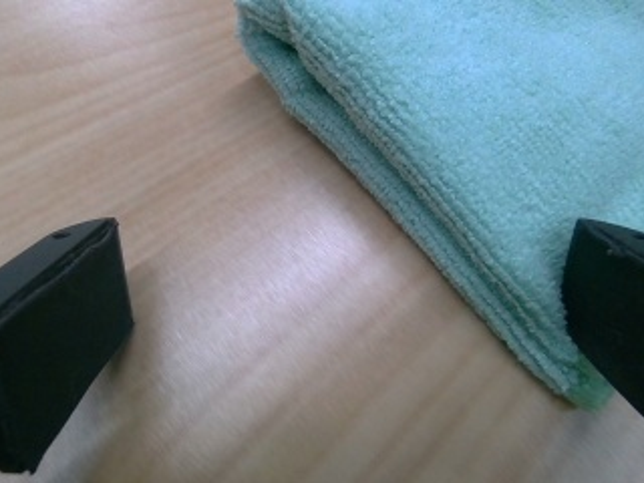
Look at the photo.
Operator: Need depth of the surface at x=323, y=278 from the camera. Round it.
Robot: 10 centimetres
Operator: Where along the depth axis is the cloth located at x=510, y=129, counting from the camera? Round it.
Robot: 9 centimetres
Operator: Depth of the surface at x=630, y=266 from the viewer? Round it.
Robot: 7 centimetres
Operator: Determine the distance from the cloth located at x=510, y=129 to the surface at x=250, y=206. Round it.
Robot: 6 centimetres
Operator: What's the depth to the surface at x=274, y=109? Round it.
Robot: 12 centimetres
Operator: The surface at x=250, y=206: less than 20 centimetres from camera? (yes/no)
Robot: yes
